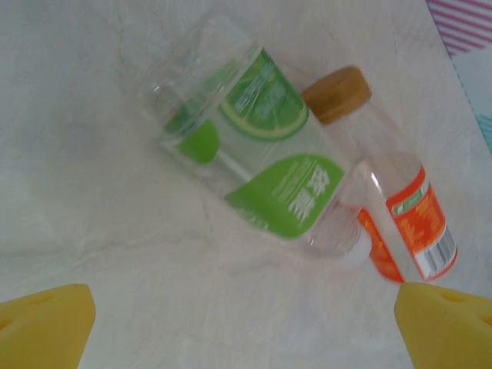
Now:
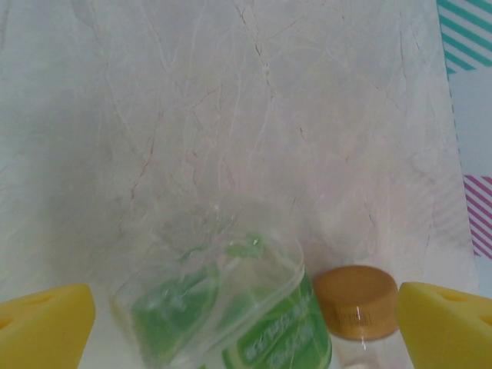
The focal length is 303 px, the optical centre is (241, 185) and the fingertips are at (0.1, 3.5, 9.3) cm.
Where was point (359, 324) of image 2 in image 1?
[335, 105]
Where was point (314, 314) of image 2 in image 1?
[282, 78]
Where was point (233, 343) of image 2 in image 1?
[223, 100]
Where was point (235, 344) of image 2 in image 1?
[225, 101]
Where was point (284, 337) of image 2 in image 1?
[262, 94]
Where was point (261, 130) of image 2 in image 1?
out of view
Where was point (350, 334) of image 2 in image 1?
[332, 117]
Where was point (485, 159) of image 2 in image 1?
out of view
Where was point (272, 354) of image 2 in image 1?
[257, 106]
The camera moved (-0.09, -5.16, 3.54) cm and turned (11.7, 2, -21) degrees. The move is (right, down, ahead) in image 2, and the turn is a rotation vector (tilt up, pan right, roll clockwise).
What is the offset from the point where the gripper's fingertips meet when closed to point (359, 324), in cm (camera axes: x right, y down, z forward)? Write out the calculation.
Same point in image 1: (335, 105)
Lens distortion: small
Without the rotation = (335, 105) rotated by (-11.7, -2, 21) degrees = (333, 203)
Parallax in y = 203 − 324 = -121 px
Pixels from centre = 203 − 185 = 18 px
Depth = (focal length × move down − pixels from centre × move ahead) ÷ parallax = (303 × (-5.16) − 18 × 3.54) ÷ (-121) = (-1563.48 − 63.72) ÷ (-121) = -1627.2 ÷ (-121) = 13.4 cm
Right of the camera = (x − centre x) × depth ÷ focal length = (359 − 241) × 13.4 ÷ 303 = 5.2 cm
Down from the camera = (y − centre y) × depth ÷ focal length = (324 − 185) × 13.4 ÷ 303 = 6.1 cm
Offset = (right, down, depth) − fingertips = (5.2, 6.1, 13.4) − (0.1, 3.5, 9.3) = (5.1, 2.6, 4.1) cm
Is that point where the fingertips would close? no
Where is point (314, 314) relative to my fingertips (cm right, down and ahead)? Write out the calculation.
Same point in image 1: (282, 78)
Lens distortion: small
Without the rotation = (282, 78) rotated by (-11.7, -2, 21) degrees = (293, 161)
Parallax in y = 161 − 314 = -153 px
Pixels from centre = 161 − 185 = -24 px
Depth = (focal length × move down − pixels from centre × move ahead) ÷ parallax = (303 × (-5.16) − (-24) × 3.54) ÷ (-153) = (-1563.48 − (-84.96)) ÷ (-153) = -1478.52 ÷ (-153) = 9.7 cm
Right of the camera = (x − centre x) × depth ÷ focal length = (314 − 241) × 9.7 ÷ 303 = 2.3 cm
Down from the camera = (y − centre y) × depth ÷ focal length = (314 − 185) × 9.7 ÷ 303 = 4.1 cm
Offset = (right, down, depth) − fingertips = (2.3, 4.1, 9.7) − (0.1, 3.5, 9.3) = (2.2, 0.6, 0.4) cm
Is that point where the fingertips would close? maybe
